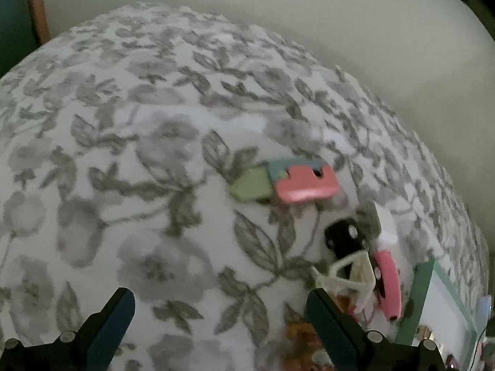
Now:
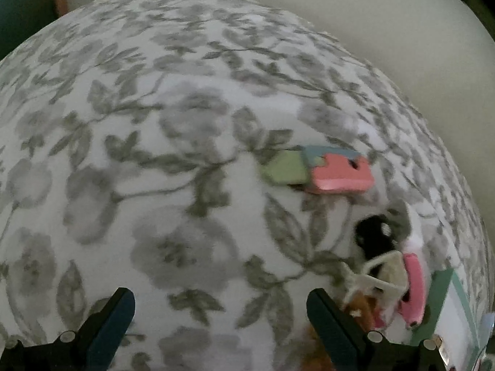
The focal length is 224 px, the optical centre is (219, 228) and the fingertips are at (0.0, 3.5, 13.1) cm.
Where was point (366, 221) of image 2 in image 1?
[335, 225]
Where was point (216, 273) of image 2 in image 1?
[193, 286]
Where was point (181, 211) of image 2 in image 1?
[159, 232]
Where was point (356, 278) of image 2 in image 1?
[325, 280]
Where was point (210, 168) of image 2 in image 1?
[182, 192]
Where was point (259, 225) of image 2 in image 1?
[230, 240]
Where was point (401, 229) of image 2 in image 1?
[371, 229]
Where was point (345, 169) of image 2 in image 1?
[308, 179]
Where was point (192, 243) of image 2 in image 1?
[170, 260]
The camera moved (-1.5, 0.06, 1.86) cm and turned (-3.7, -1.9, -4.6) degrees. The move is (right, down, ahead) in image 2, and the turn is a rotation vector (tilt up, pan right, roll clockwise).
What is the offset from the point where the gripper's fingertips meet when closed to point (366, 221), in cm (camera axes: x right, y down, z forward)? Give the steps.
Same point in image 1: (335, 225)
Lens distortion: too large to triangulate
Depth ≈ 15.5 cm
Right of the camera ≈ 12.1 cm
Down from the camera ≈ -0.6 cm
Offset = (right, down, depth) - fingertips = (12.1, -0.6, 15.5) - (0.0, 3.5, 13.1) = (12.1, -4.1, 2.4) cm
Between the fingers? no
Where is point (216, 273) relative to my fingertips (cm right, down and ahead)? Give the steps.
Same point in image 1: (193, 286)
Lens distortion: small
With the camera's turn undone = (193, 286) rotated by (3.7, 1.9, 4.6) degrees = (197, 269)
Disparity in x = 197 - 216 = -19 px
Pixels from centre = 197 - 219 = -22 px
Depth = (focal length × move right - pixels from centre × move ahead) / disparity = (224 × (-1.5) - (-22) × 1.86) / (-19) = (-336 - (-40.92)) / (-19) = -295.08 / (-19) = 15.5 cm
Right of the camera = (x - centre x) × depth / focal length = (216 - 219) × 15.5 / 224 = -0.2 cm
Down from the camera = (y - centre y) × depth / focal length = (273 - 228) × 15.5 / 224 = 3.1 cm
Offset = (right, down, depth) - fingertips = (-0.2, 3.1, 15.5) - (0.0, 3.5, 13.1) = (-0.2, -0.4, 2.4) cm
Between the fingers? no
